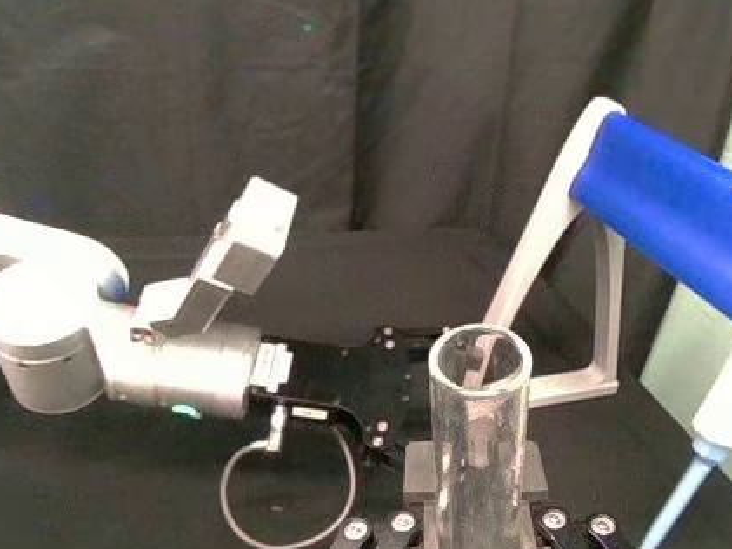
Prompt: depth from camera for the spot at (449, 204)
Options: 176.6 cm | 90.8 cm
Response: 90.8 cm

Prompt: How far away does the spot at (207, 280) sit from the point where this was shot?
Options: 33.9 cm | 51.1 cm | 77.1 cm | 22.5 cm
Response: 33.9 cm

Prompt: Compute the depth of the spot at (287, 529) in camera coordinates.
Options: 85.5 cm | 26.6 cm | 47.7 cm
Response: 47.7 cm

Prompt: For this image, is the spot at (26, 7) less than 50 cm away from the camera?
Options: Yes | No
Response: No

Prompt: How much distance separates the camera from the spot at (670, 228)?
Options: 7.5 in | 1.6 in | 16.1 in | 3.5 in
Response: 16.1 in

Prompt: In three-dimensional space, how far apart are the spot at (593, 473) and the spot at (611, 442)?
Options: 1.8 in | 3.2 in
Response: 1.8 in

